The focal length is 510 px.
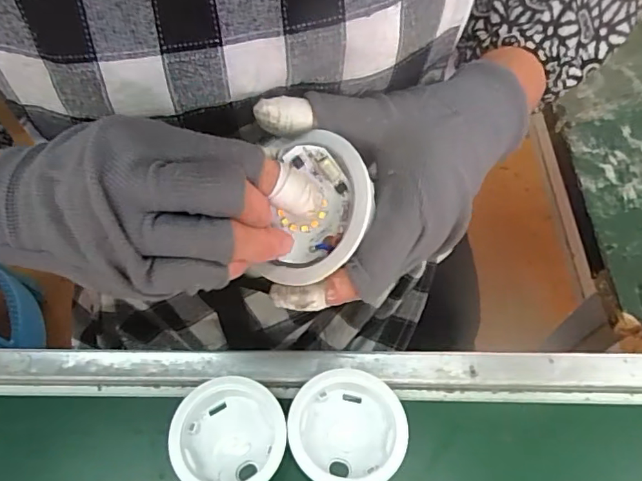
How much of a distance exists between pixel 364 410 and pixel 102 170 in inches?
9.63

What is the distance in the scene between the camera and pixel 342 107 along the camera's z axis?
0.240 metres

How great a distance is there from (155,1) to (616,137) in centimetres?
45.9

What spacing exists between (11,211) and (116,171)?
0.241 ft

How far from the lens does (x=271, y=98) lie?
9.20 inches

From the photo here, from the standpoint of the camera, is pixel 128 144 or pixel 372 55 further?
pixel 372 55

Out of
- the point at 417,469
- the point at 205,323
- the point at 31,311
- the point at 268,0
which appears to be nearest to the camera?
the point at 268,0

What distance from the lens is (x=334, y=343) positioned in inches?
18.11

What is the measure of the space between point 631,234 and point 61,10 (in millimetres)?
453

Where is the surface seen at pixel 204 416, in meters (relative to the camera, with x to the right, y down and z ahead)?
(-0.079, 0.119, 0.341)

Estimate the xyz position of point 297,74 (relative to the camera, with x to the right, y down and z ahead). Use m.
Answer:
(-0.011, -0.075, 0.230)

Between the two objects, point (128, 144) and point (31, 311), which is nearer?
point (128, 144)

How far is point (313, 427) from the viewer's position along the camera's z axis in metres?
0.339

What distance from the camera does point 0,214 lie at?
216 mm

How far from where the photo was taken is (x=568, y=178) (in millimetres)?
504

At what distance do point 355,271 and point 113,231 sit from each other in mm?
101

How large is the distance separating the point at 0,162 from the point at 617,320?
44.1 centimetres

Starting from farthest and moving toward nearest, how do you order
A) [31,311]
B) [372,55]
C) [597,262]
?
[31,311] > [597,262] > [372,55]

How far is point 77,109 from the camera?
228 mm

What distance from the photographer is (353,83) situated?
24.2 cm

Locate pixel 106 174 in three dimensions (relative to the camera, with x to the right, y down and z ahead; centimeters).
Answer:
(-7.6, -2.4, 17.6)

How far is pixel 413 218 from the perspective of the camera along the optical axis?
0.227 metres
